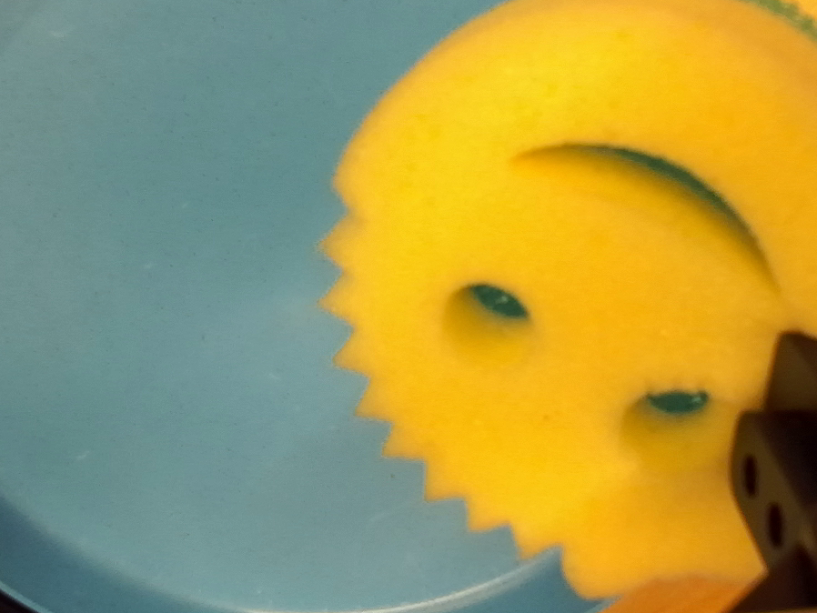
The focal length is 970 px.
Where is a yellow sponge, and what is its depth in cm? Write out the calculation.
Position in the image: (560, 236)
Endpoints: (464, 500), (773, 10)
Apparent size = sqrt((773 - 464)^2 + (500 - 10)^2) = 579 px
Actual size: about 9.1 cm
Distance = focal length * actual size / apparent size = 970 * 9.1 / 579 = 15.2 cm
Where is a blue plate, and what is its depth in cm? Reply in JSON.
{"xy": [87, 301], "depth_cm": 26.1}
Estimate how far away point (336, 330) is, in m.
0.267
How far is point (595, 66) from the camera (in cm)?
12.5
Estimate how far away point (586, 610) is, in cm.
29.3
